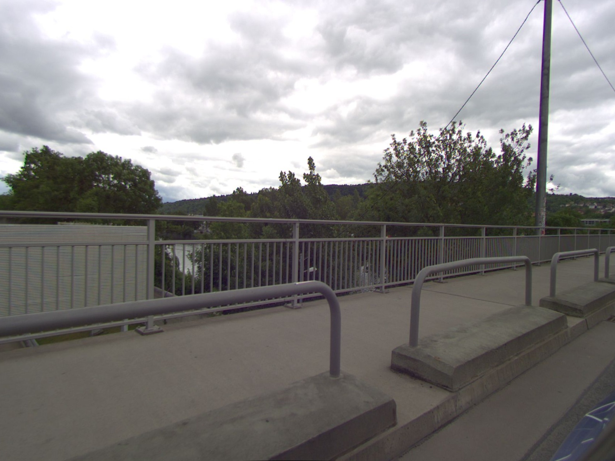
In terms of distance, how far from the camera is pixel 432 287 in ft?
26.0

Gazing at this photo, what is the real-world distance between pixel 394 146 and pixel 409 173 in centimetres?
146

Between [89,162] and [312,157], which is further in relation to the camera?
[89,162]

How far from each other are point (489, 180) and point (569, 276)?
5.44 meters

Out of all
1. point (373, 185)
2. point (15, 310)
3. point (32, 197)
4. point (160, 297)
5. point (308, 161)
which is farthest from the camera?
point (32, 197)

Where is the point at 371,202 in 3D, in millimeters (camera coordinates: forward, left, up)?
(16921, -2829, 1188)

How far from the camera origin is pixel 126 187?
40220 mm

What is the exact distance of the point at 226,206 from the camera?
124 ft

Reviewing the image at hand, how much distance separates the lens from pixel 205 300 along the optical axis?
33.6 meters

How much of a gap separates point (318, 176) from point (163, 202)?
29252 millimetres

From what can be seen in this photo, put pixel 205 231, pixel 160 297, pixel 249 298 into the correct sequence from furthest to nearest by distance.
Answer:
pixel 205 231 → pixel 249 298 → pixel 160 297

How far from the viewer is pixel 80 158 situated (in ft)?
157

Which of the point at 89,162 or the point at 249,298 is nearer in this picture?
the point at 249,298

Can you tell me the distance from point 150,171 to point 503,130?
1462 inches

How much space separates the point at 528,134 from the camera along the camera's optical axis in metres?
17.1

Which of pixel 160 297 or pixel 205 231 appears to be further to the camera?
pixel 205 231

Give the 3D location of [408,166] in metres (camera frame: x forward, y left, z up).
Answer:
(16.04, -4.19, 2.58)

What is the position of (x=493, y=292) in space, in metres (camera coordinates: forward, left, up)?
(7.51, -3.57, -1.15)

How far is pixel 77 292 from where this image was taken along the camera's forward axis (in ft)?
56.5

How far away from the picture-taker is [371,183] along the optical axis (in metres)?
20.2

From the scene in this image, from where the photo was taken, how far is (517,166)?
15.2 m

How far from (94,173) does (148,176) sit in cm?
540

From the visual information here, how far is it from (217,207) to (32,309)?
23.1m
